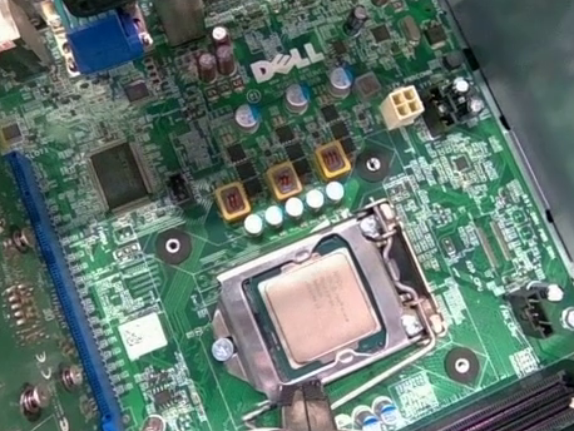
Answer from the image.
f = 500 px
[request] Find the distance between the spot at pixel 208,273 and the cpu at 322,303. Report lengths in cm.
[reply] 4.0
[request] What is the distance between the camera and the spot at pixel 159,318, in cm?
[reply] 16.5
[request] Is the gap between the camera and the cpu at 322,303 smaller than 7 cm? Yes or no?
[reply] No.
